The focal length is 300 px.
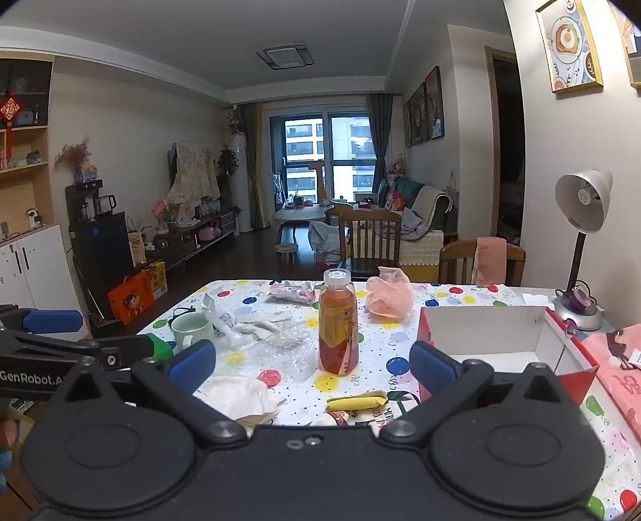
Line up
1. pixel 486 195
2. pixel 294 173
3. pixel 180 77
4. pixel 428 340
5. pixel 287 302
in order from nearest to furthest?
1. pixel 428 340
2. pixel 287 302
3. pixel 486 195
4. pixel 180 77
5. pixel 294 173

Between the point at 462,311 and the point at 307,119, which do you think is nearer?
the point at 462,311

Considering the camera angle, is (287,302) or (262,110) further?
(262,110)

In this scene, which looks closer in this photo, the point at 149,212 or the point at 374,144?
the point at 149,212

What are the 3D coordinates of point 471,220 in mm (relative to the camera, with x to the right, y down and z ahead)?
(1239, -424, 2112)

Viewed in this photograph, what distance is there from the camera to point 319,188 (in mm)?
4945

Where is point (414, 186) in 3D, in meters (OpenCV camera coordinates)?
(1.114, -0.988, 3.147)

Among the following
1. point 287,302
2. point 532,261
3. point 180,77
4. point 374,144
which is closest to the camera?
point 287,302

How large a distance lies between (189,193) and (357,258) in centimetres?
267.7

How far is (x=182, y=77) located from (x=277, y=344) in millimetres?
3937

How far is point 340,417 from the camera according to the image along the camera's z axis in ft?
1.240

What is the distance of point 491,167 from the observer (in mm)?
1933

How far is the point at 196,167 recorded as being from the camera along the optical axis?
150.36 inches

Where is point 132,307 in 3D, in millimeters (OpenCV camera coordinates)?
(-1578, 291, 2218)

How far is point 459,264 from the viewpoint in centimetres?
126.4

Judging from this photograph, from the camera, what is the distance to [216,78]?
3563 millimetres

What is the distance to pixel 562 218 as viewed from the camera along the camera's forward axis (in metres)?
0.817

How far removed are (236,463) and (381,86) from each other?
16.088 ft

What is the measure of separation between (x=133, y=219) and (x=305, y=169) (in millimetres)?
3221

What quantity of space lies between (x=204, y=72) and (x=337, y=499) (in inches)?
176.91

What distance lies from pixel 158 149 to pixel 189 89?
989 mm

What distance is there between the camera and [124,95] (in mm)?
2333

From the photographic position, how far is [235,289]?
2.973 feet
